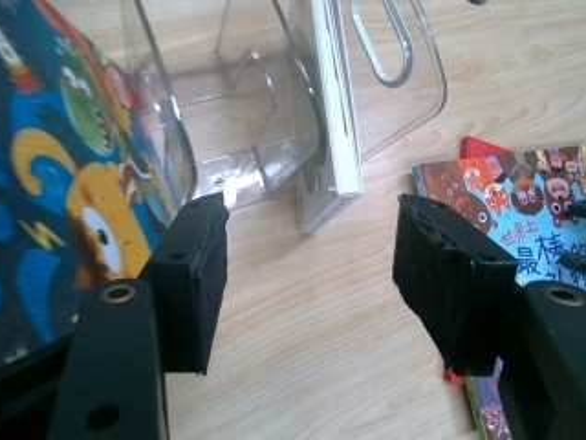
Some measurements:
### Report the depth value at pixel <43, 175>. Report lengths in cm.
16.1 cm from the camera.

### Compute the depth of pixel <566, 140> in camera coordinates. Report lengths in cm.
Maybe 48.7 cm.

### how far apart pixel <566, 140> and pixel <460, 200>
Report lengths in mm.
Around 205 mm.

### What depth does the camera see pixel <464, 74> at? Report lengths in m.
I'd say 0.456 m.

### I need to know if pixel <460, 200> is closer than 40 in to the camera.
Yes.

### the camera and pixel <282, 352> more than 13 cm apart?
Yes.

